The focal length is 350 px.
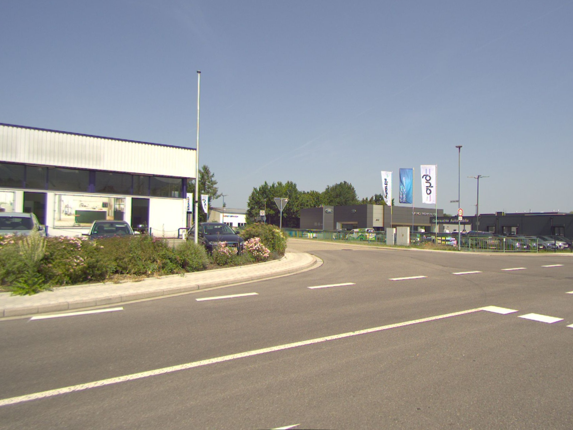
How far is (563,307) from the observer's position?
630cm

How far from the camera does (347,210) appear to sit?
2774 inches

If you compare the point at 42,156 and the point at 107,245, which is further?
the point at 42,156

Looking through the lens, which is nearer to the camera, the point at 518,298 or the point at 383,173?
the point at 518,298

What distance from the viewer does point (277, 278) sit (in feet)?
34.6

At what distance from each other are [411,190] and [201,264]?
1175 inches

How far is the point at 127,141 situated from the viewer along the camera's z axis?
24517 millimetres

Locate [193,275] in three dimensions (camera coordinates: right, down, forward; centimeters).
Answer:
(-267, 168, 1022)

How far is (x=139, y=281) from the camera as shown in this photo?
9.39 meters

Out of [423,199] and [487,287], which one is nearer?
[487,287]

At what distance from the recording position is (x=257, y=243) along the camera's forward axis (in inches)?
555

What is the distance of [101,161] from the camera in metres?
23.7

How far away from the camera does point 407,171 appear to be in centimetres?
3669

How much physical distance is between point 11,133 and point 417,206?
6717cm

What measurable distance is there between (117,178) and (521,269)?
36624mm

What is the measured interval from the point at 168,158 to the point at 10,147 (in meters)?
8.94

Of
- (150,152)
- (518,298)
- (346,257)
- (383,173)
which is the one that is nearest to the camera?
(518,298)

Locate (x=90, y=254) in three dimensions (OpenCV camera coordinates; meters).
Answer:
(-5.13, 0.99, 9.40)

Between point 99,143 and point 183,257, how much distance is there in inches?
650

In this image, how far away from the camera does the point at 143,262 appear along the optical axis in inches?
402

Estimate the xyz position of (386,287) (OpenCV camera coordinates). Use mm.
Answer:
(2496, 1743, 8727)

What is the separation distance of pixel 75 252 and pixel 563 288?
1209cm

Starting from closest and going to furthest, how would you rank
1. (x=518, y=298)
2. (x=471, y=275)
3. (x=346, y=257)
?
(x=518, y=298) < (x=471, y=275) < (x=346, y=257)
